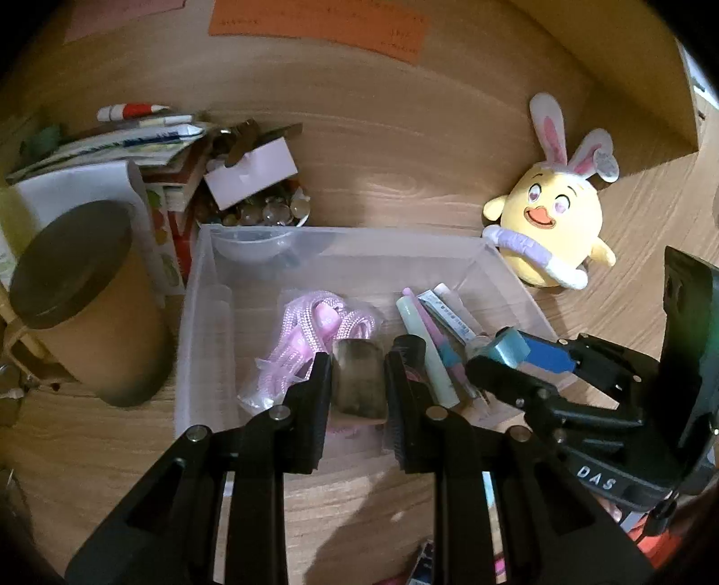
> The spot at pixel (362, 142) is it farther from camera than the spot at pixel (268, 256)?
Yes
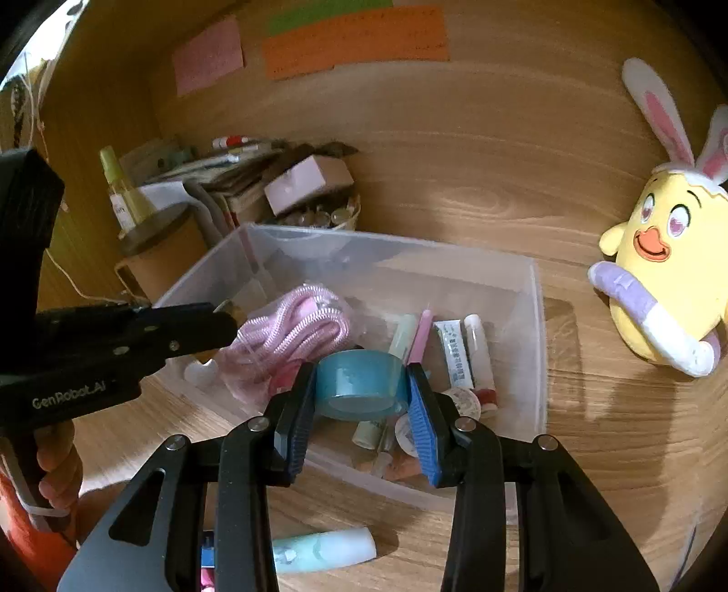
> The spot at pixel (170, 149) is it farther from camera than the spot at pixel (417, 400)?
Yes
